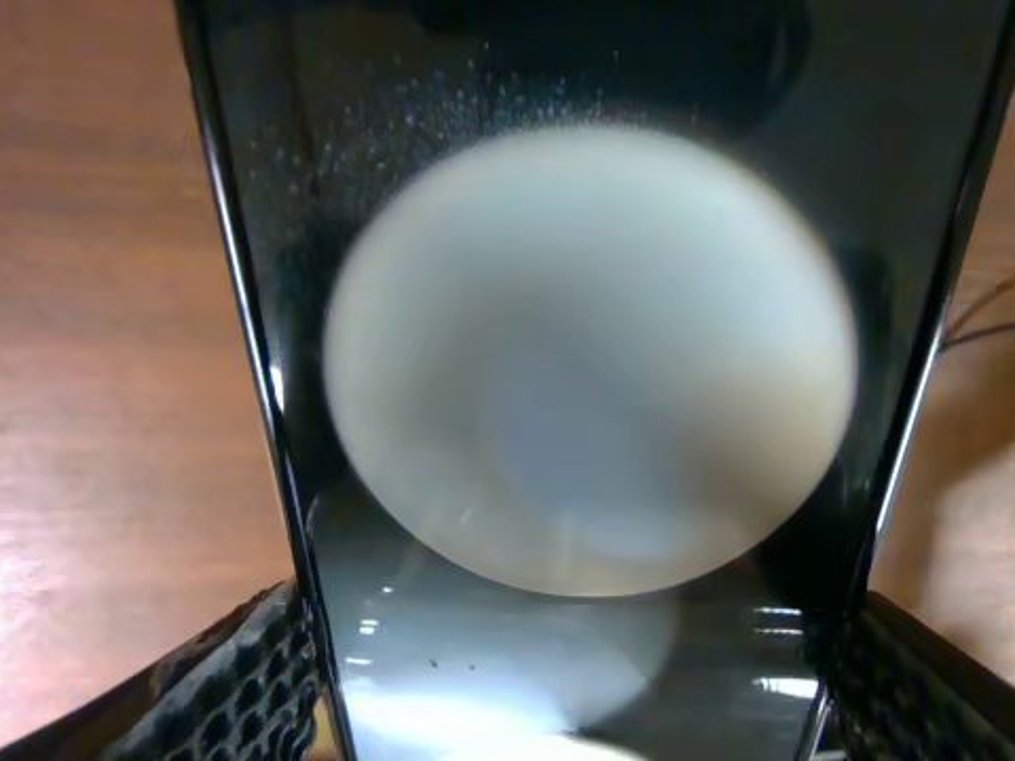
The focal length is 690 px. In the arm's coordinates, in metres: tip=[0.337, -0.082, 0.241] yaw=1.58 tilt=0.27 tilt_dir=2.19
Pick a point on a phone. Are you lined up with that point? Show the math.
Phone: pixel (591, 362)
Spot straight below the gripper: (584, 624)
Error right in the image ≈ -0.003 m
Error up in the image ≈ 0.040 m
Image right, in the arm's axes = (cos(yaw), sin(yaw)) = (cos(1.58), sin(1.58)) = (-0.009, 1.000)
Image up, in the arm's axes = (-sin(yaw), cos(yaw)) = (-1.000, -0.009)
Move = error right * image right + error up * image up = -0.003 * (-0.009, 1.000) + 0.040 * (-1.000, -0.009) = (-0.040, -0.003) m
Goal = tip + move = (0.337, -0.082) + (-0.040, -0.003) = (0.297, -0.085) m
Distance to move = sqrt((-0.040)^2 + (-0.003)^2) = 0.040 m
Lined up (within 0.02 m)? 0.040 >= 0.02, so no
